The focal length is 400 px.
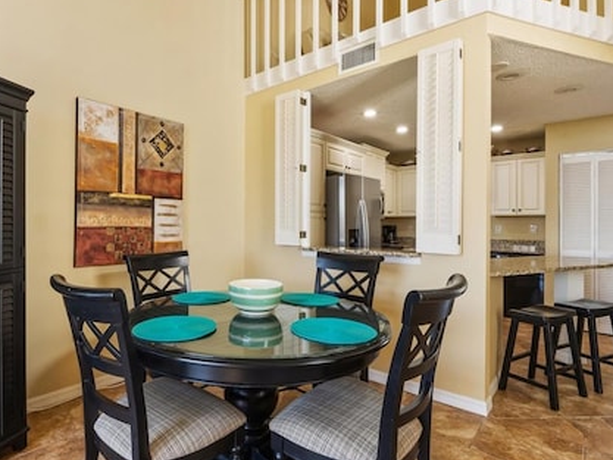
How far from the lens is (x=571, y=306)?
3426 mm

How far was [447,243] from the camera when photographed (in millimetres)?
2780

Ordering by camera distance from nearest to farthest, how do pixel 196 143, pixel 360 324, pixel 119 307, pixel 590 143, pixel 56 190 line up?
pixel 119 307
pixel 360 324
pixel 56 190
pixel 196 143
pixel 590 143

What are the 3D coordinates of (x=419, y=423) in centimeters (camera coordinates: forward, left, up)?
(161, -42, -74)

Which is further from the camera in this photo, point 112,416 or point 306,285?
point 306,285

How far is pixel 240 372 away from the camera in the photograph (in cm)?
132

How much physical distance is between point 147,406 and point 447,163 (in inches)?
90.5

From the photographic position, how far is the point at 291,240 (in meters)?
3.53

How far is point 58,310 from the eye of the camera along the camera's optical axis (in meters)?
2.42

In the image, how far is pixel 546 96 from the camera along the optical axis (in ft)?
13.3

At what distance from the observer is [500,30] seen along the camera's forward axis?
2.71 m

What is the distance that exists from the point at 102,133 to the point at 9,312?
1376mm

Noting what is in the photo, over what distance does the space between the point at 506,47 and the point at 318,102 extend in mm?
1561

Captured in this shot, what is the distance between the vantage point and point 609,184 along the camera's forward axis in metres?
4.86

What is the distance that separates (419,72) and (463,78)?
292mm

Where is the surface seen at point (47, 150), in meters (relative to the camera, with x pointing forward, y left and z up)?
(2.35, 1.69, 0.52)

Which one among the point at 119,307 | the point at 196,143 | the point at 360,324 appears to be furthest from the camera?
the point at 196,143

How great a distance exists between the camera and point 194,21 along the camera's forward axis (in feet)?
10.9

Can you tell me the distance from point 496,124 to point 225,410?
4.82m

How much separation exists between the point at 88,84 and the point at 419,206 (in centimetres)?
248

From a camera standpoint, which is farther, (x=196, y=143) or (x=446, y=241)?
(x=196, y=143)

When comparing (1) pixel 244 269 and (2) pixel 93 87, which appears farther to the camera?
(1) pixel 244 269

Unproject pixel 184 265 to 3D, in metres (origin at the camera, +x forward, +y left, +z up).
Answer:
(2.65, 0.86, -0.24)
